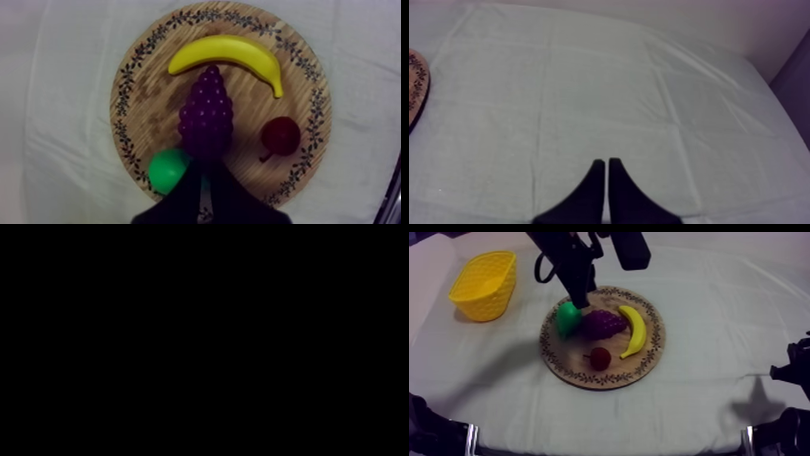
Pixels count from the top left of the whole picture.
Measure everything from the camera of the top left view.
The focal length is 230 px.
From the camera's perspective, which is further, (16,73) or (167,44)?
(16,73)

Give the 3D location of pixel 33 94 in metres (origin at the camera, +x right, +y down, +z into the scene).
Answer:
(-0.365, -0.044, 0.408)

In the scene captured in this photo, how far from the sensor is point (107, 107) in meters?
0.364

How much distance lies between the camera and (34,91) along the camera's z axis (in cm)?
40.7

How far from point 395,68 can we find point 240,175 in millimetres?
297

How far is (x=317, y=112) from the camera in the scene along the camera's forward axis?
281mm

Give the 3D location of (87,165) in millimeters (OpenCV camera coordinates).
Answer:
(-209, 96, 384)

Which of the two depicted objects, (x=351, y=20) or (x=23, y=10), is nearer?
(x=351, y=20)

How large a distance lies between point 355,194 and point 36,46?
67.2 cm

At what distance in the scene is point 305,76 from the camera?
28.3cm

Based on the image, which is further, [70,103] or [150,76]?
[70,103]

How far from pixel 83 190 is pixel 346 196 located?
0.467 meters

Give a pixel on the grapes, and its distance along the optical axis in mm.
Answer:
[206,116], 273 mm

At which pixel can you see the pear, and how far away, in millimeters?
(168, 170), 277 millimeters

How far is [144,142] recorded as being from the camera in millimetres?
346

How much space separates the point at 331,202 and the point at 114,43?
0.429 meters

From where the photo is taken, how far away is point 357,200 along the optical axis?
282 mm

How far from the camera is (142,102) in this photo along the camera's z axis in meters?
0.343

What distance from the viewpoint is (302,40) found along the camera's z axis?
0.278m
